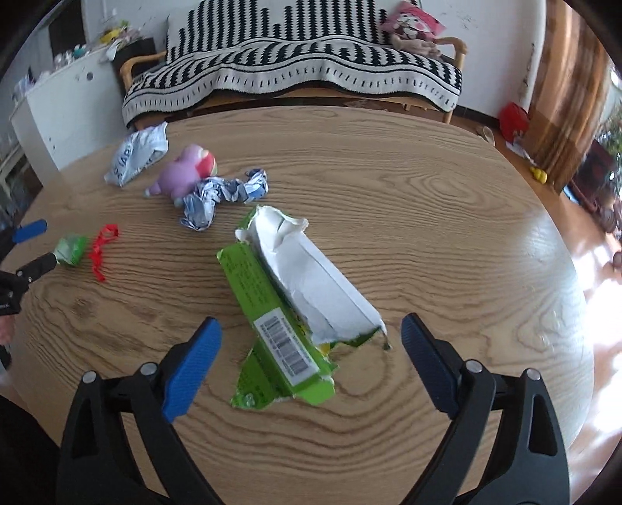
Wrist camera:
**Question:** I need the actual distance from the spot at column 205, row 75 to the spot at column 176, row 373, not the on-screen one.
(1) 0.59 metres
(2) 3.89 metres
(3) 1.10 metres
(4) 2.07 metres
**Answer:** (3)

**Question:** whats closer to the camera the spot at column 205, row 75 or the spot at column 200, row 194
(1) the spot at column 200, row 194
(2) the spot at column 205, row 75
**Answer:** (1)

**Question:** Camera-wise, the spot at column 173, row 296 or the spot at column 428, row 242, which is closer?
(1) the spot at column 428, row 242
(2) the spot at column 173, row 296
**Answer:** (2)

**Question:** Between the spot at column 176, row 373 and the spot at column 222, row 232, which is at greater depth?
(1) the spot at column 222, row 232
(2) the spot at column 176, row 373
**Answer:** (1)

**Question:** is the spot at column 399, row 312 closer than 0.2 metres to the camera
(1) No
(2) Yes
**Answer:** (2)

